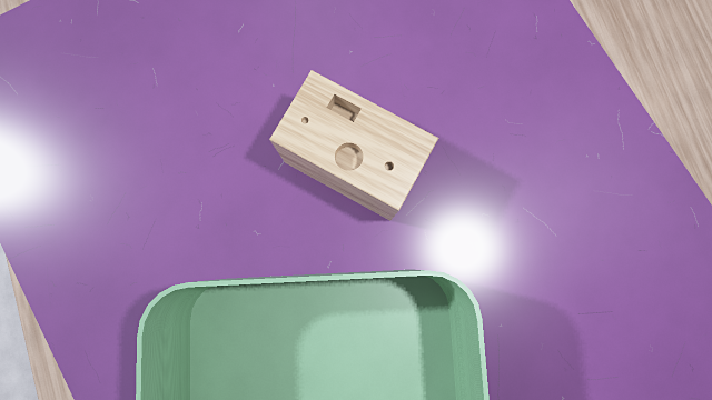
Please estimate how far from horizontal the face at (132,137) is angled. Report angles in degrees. 0 degrees
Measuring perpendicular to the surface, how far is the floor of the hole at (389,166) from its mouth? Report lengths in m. 0.007 metres
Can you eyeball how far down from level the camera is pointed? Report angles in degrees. 82 degrees
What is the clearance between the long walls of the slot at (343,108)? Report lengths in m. 0.009 metres
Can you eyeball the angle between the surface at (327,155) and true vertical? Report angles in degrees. 90 degrees
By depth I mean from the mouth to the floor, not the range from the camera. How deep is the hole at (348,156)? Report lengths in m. 0.009 metres
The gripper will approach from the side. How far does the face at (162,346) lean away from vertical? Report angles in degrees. 0 degrees
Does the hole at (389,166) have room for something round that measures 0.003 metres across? Yes
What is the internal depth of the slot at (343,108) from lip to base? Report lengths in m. 0.014 metres
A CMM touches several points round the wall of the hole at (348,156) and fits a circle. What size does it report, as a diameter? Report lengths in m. 0.016 metres
